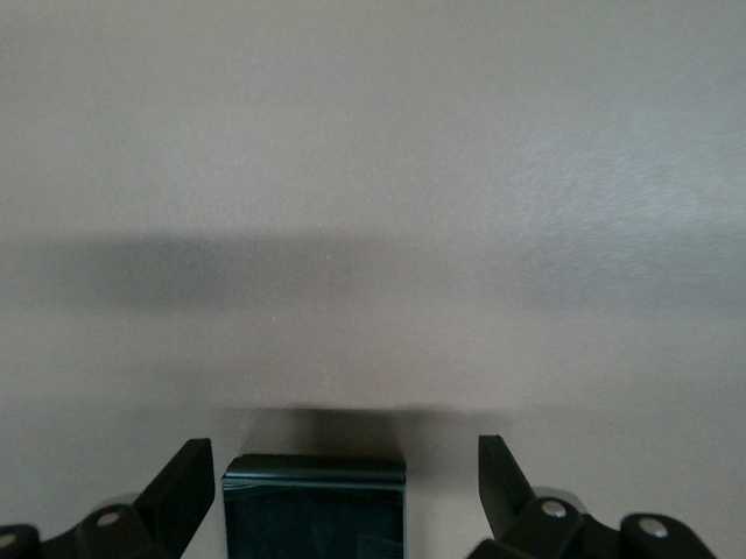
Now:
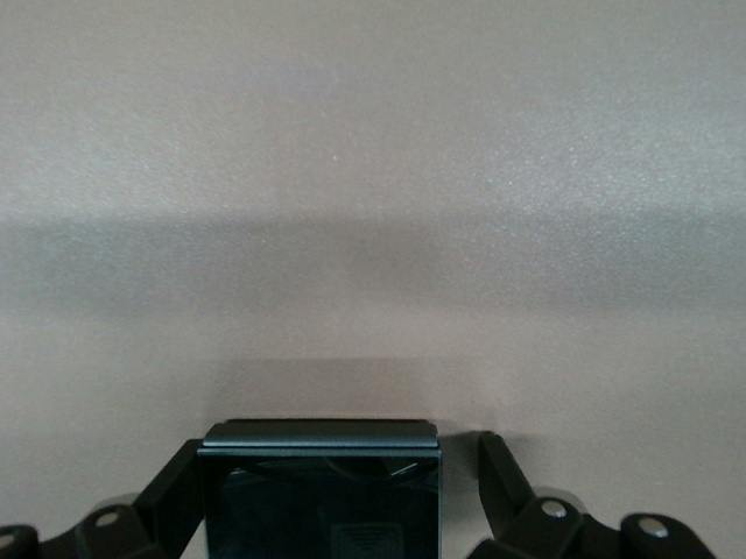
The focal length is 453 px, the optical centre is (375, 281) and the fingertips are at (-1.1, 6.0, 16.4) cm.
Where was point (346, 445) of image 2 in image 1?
[331, 474]
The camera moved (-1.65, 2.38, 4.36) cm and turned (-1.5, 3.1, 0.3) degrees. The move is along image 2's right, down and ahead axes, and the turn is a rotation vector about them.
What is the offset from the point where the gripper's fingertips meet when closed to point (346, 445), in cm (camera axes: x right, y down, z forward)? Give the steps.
Same point in image 1: (331, 474)
Lens distortion: small
With the camera's turn undone = (331, 474) rotated by (1.5, -3.1, -0.3) degrees = (308, 462)
Disparity in x = 308 − 346 = -38 px
Pixels from centre = 308 − 375 = -67 px
Depth = (focal length × move right − pixels from centre × move ahead) / disparity = (453 × (-1.65) − (-67) × 4.36) / (-38) = (-747.45 − (-292.12)) / (-38) = -455.33 / (-38) = 12.0 cm
Right of the camera = (x − centre x) × depth / focal length = (346 − 375) × 12.0 / 453 = -0.8 cm
Down from the camera = (y − centre y) × depth / focal length = (445 − 281) × 12.0 / 453 = 4.3 cm
Offset = (right, down, depth) − fingertips = (-0.8, 4.3, 12.0) − (-1.1, 6.0, 16.4) = (0.3, -1.7, -4.4) cm
Between the fingers? no
